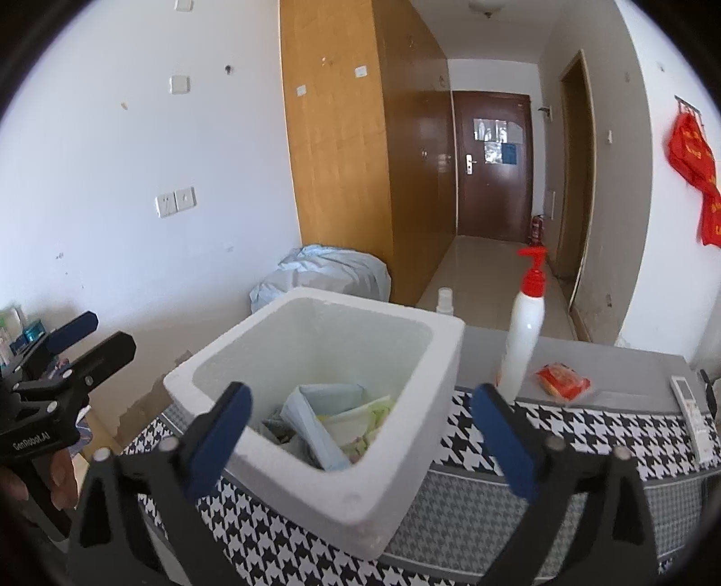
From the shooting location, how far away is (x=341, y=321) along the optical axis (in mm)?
258

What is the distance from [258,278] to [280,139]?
783mm

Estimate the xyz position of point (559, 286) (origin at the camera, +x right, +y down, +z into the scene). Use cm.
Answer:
(183.6, -18.4, 207.5)

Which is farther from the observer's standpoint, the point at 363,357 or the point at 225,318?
the point at 225,318

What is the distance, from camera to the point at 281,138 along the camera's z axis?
1280 millimetres

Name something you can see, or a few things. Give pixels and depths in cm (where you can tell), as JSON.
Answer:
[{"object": "red soft packet", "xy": [562, 381], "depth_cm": 29.4}, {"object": "small clear bottle", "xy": [444, 300]}, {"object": "houndstooth-covered table", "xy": [586, 433]}, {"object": "red pump", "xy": [523, 343], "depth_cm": 26.9}, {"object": "remote control", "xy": [692, 415]}, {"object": "white foam box", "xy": [325, 505], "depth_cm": 9.5}]

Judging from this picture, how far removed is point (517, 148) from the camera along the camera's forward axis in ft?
8.664

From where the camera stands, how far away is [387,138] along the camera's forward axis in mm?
1142

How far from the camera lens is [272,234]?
55.29 inches

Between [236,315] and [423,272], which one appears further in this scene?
[423,272]

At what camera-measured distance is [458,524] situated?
0.622 ft

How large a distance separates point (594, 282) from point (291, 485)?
1.943 m

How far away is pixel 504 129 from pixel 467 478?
375.8 cm

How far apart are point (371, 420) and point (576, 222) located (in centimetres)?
269.9

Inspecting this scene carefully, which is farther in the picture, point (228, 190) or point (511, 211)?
point (511, 211)

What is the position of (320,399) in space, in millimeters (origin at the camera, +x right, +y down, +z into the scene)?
(-39, 87, 249)

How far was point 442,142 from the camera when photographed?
2.293 meters

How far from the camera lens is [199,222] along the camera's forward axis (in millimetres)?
986
